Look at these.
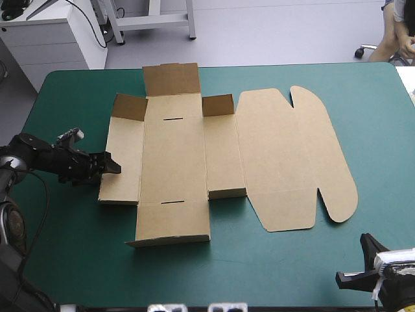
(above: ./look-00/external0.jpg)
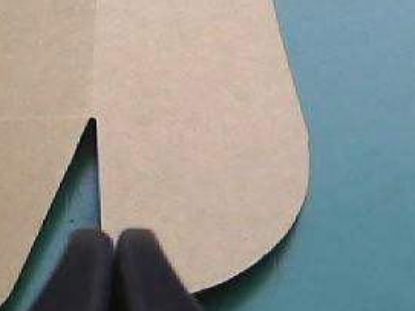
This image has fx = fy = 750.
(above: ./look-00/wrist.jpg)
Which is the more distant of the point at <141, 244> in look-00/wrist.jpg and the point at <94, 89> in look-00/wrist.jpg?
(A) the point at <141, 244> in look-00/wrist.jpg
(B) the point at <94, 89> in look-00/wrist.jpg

(B) the point at <94, 89> in look-00/wrist.jpg

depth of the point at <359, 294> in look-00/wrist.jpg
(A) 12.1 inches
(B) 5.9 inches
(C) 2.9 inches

(A) 12.1 inches

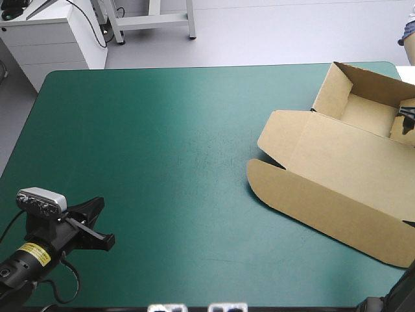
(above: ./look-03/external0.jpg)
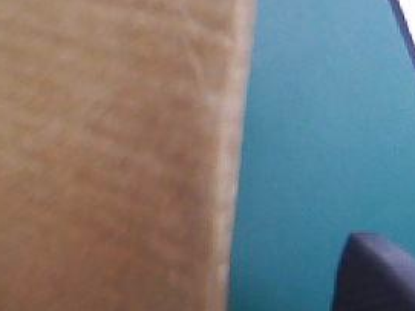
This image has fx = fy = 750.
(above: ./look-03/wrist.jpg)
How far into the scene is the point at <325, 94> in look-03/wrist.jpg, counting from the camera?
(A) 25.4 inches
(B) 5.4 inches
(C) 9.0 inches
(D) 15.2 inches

(C) 9.0 inches

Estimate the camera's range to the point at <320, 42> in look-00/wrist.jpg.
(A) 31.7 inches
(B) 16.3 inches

(B) 16.3 inches

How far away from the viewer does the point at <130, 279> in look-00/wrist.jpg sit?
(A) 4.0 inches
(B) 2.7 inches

(A) 4.0 inches

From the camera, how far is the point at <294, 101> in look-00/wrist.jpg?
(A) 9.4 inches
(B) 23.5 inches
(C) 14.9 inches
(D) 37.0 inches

(C) 14.9 inches

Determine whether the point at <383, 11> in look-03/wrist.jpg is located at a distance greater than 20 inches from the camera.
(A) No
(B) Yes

(A) No

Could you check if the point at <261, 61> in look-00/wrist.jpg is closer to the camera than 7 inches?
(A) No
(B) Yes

(A) No

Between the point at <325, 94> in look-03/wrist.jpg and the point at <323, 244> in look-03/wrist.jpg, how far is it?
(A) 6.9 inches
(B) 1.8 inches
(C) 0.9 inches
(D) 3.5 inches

(B) 1.8 inches

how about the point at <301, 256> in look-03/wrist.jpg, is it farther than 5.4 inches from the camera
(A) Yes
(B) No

(A) Yes

